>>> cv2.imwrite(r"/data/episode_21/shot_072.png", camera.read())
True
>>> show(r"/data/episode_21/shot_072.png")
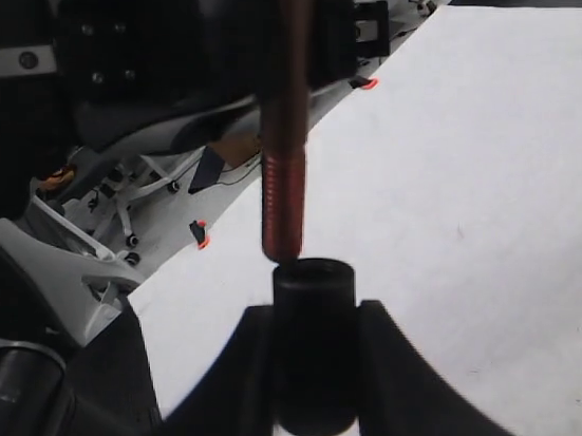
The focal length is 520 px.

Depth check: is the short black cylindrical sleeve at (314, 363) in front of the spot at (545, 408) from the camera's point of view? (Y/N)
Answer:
Y.
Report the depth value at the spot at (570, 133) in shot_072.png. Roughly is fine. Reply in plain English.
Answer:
Its depth is about 42 centimetres.
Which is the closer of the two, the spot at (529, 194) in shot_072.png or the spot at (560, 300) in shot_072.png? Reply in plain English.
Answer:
The spot at (560, 300) in shot_072.png, by the look of it.
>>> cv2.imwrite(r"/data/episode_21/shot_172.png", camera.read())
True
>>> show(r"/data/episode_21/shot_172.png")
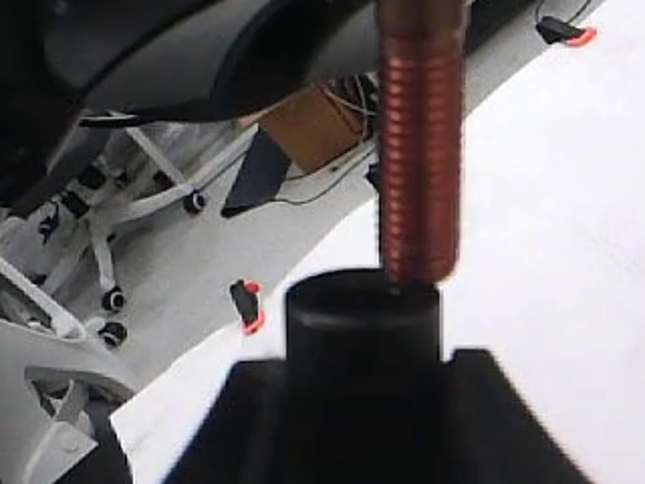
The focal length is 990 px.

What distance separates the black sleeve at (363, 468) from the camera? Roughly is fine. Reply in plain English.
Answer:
Somewhere near 11 centimetres.
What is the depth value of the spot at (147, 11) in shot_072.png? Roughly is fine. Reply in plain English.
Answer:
The depth is 13 centimetres.
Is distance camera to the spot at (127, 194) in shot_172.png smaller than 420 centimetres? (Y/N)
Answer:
Y.
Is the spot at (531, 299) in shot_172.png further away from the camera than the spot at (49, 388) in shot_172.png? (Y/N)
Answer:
N.
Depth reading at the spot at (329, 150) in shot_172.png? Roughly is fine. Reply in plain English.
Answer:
I'd estimate 242 centimetres.
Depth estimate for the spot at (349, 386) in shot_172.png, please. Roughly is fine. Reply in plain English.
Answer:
It's 10 centimetres away.
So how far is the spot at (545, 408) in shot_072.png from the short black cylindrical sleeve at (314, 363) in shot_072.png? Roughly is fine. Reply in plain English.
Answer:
Straight line: 26 centimetres.
